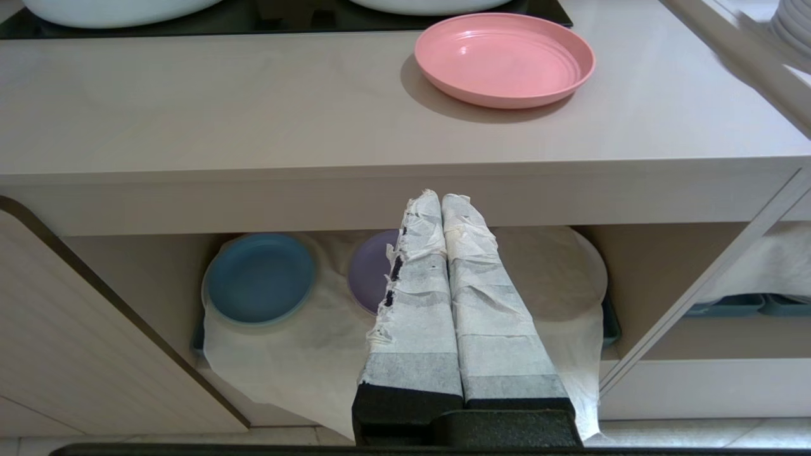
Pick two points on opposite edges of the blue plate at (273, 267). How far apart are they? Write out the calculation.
True span ≈ 19.0 cm
Opposite edges: (215, 307), (306, 246)
Span in pixels = sqrt((306 - 215)^2 + (307 - 246)^2) = 110 px
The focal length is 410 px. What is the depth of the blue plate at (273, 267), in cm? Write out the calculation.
Distance from the camera = focal length * true span / span in pixels = 410 * 19.0 / 110 = 70.8 cm
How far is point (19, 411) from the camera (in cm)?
81.9
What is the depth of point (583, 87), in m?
0.450
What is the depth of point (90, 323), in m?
0.556
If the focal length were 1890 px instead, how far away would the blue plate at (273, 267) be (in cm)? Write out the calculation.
Distance from the camera = focal length * true span / span in pixels = 1890 * 19.0 / 110 = 326.5 cm
